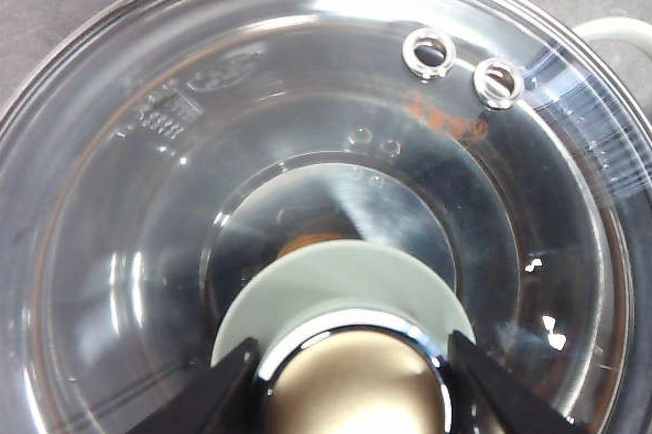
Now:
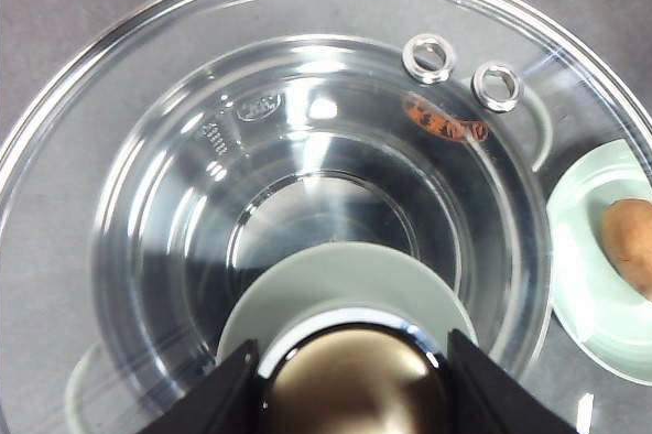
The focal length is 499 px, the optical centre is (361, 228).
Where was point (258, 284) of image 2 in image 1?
moved
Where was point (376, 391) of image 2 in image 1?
moved
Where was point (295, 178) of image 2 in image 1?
[292, 162]
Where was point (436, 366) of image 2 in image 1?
moved
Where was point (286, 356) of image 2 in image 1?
moved
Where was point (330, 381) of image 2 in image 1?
moved
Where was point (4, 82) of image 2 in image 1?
out of view
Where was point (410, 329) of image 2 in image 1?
moved
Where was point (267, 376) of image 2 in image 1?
moved
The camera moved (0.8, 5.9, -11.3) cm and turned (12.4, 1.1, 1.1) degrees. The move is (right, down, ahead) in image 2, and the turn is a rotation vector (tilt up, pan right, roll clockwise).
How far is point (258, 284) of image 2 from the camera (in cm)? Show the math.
Same point in image 1: it moved, so can't triangulate
Depth: about 12.8 cm
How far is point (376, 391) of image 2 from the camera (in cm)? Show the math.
Same point in image 1: it moved, so can't triangulate
Depth: about 10.4 cm
